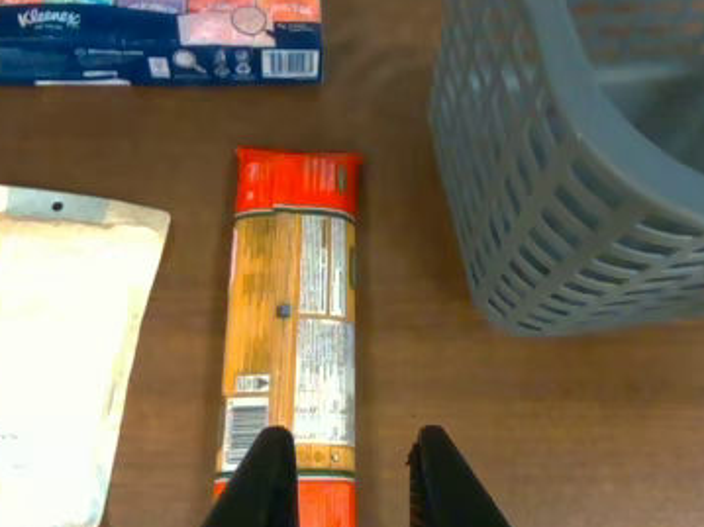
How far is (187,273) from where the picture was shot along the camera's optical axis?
466 millimetres

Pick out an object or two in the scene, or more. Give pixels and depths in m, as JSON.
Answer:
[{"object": "basket", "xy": [693, 216], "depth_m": 0.187}, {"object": "orange packet", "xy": [297, 343], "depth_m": 0.422}, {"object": "pouch", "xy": [8, 363], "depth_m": 0.413}, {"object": "tissue pack", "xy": [146, 47], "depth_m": 0.489}]

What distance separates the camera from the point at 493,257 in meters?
0.379

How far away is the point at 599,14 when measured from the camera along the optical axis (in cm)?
48.7

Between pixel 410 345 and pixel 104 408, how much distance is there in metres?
0.207

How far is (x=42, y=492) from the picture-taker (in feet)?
1.285

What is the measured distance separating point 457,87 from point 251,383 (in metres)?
0.226

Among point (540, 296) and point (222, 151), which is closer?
point (540, 296)

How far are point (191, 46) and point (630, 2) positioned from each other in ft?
1.132

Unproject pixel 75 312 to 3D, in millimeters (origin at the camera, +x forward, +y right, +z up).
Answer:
(431, -183, -32)

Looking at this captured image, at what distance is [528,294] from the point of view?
362mm

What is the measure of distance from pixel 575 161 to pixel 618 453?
0.912ft

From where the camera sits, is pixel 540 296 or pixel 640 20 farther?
pixel 640 20

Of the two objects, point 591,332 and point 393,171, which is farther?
point 393,171

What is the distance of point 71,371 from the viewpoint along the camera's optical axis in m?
0.418

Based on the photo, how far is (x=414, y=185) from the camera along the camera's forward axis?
1.682ft

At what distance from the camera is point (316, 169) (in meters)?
0.476

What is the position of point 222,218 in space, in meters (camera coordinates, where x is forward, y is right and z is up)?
(0.486, -0.097, 0.035)
